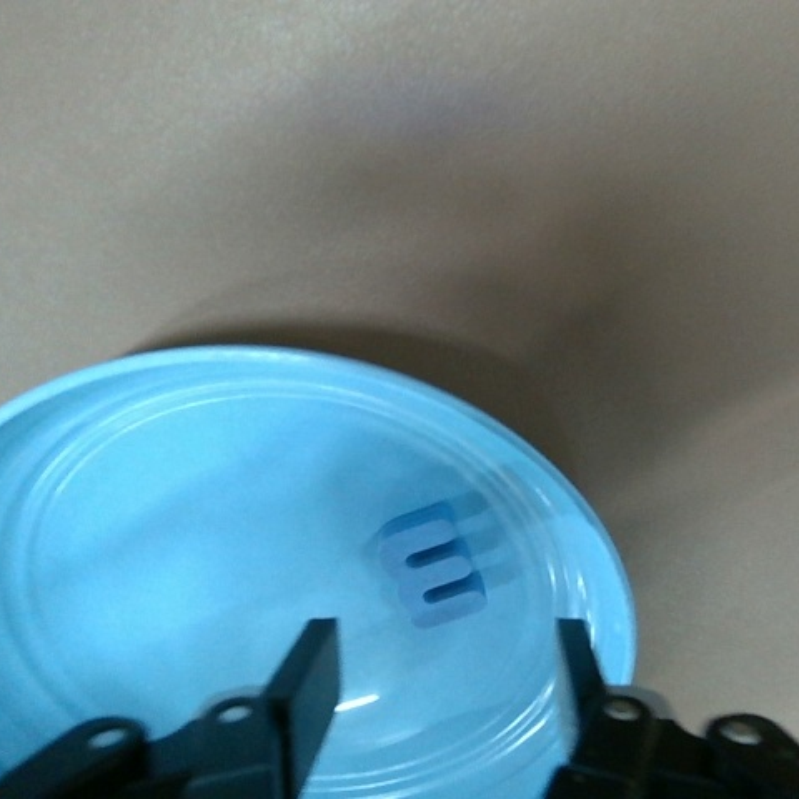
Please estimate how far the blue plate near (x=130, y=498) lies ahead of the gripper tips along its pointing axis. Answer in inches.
0.4
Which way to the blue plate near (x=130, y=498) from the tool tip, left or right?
left
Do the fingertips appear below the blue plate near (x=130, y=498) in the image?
yes
